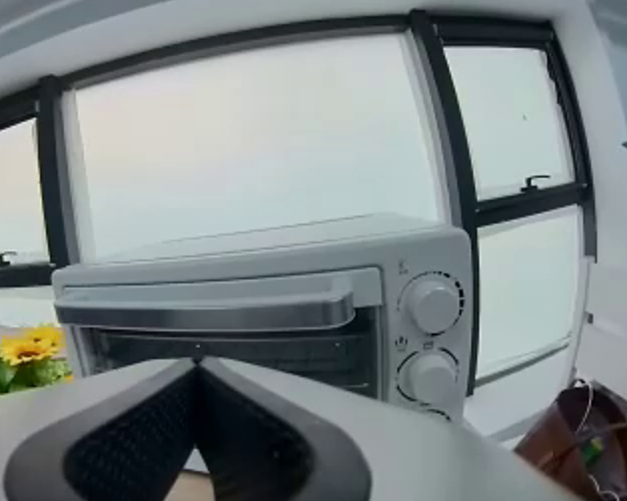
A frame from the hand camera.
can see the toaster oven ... yes
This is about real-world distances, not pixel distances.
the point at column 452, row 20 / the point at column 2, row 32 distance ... 1.913 m
